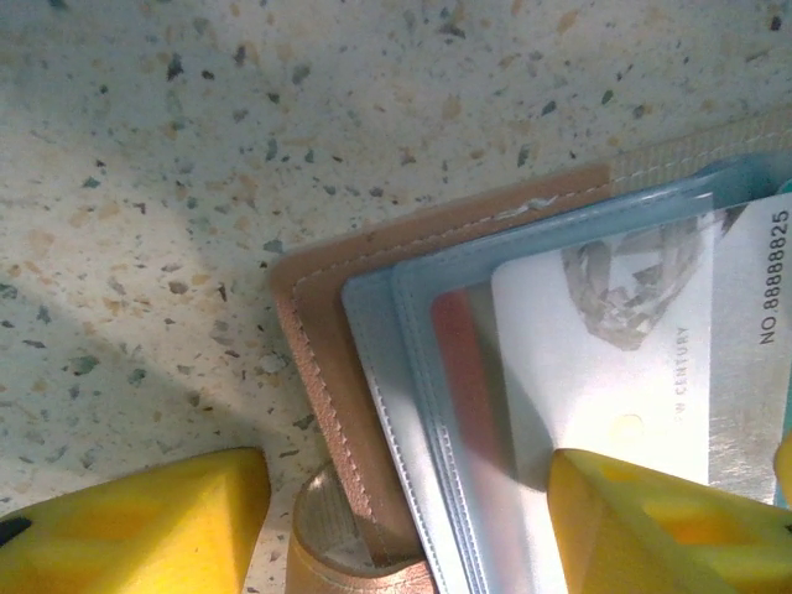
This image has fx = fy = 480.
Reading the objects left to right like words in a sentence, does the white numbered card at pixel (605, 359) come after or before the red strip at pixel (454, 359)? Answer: after
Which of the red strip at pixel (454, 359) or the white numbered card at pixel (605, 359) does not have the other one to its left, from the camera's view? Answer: the red strip
